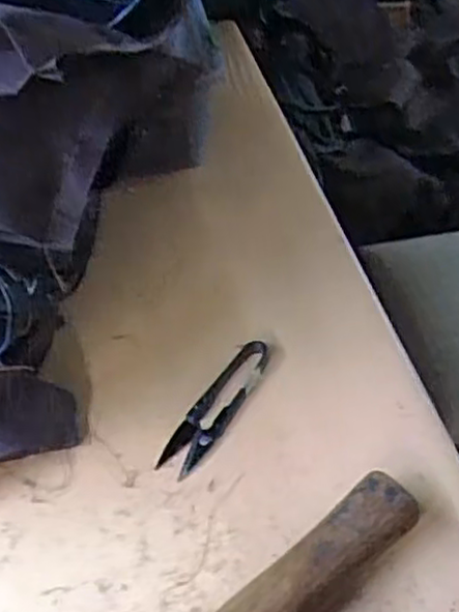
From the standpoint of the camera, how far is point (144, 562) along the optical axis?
1.217 feet

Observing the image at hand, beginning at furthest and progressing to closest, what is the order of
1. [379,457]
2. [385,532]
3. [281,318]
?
[281,318], [379,457], [385,532]

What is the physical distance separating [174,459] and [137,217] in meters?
0.20

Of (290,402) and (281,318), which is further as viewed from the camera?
(281,318)

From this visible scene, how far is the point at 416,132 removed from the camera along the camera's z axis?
3.578ft

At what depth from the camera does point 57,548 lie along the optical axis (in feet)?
1.25

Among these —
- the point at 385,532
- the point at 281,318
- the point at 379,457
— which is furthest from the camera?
the point at 281,318

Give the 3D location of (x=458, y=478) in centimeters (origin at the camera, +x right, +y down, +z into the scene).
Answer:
(12.2, 9.2, 38.8)

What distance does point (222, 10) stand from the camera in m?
0.76

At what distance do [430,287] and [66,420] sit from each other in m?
0.50

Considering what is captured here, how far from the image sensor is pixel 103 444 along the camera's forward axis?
0.42 metres

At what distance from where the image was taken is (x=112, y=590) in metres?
0.36

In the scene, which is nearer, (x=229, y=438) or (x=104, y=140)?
(x=104, y=140)

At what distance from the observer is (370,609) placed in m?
0.34

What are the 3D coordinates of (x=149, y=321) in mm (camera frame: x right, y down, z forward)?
(-52, 10, 491)

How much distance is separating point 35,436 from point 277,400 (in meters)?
0.14

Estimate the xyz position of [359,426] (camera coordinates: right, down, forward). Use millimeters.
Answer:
(74, 68, 416)

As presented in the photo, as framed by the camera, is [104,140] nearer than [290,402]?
Yes

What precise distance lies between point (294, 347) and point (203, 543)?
14.1 centimetres

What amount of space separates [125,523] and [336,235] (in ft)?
0.85

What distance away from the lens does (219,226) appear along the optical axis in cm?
54.6

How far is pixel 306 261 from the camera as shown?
52.8 centimetres

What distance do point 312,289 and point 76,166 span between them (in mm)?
200
